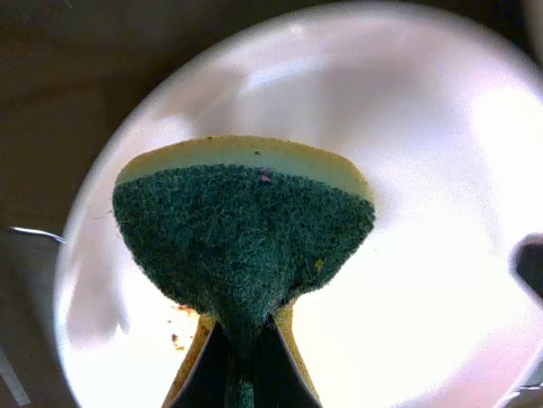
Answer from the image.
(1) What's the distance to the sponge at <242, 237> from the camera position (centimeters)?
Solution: 7.9 centimeters from the camera.
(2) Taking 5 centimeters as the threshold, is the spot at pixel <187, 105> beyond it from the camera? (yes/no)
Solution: yes
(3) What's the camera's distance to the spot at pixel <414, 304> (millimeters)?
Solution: 160 millimeters, roughly.
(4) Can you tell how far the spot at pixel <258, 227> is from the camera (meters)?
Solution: I'd say 0.080 meters.
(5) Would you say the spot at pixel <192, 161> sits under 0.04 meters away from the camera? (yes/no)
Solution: no
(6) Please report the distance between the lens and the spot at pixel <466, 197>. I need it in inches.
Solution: I'd say 6.0 inches.
